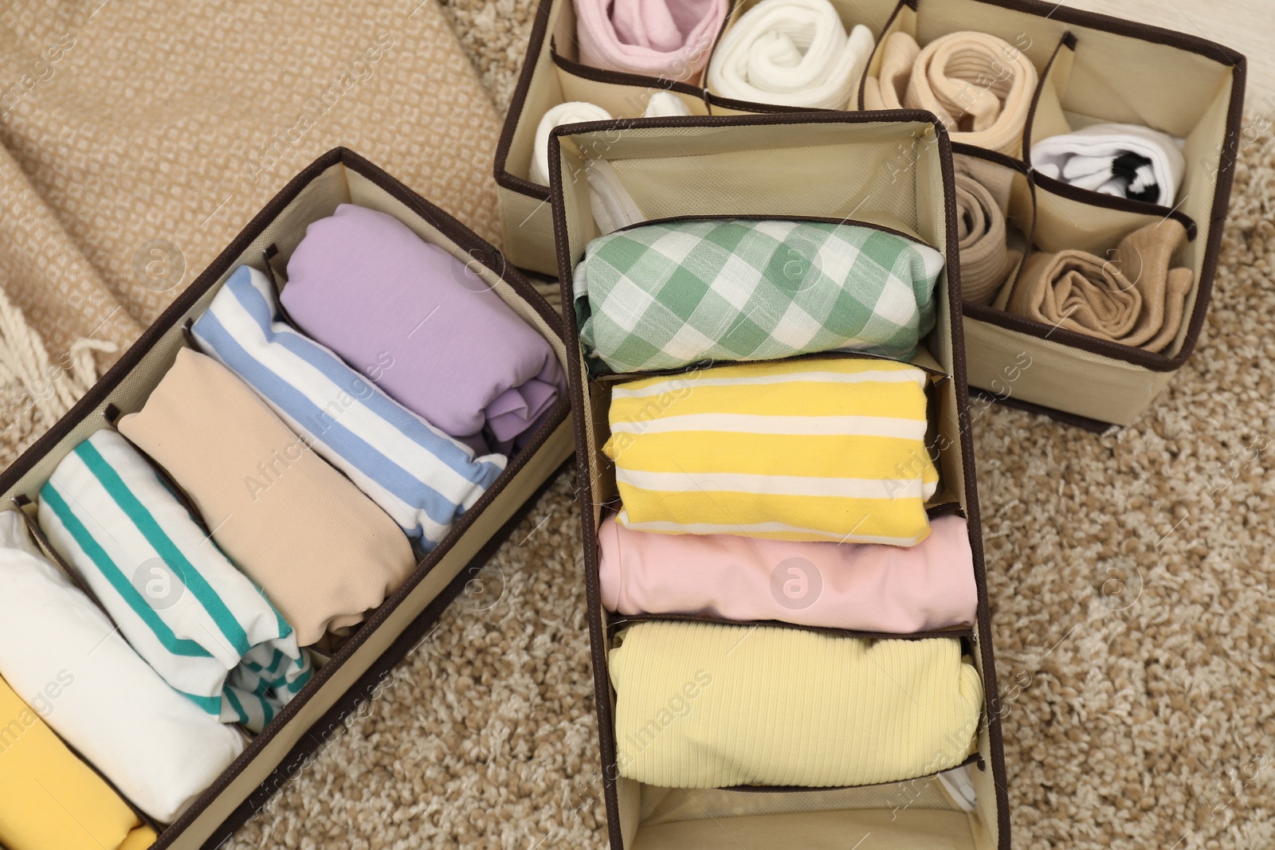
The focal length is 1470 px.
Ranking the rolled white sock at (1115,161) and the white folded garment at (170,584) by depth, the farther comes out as the rolled white sock.
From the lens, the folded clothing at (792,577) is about twenty-two inches away.
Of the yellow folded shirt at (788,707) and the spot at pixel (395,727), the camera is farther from the spot at pixel (395,727).
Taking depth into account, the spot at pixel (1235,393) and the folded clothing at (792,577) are eleven inches apart.
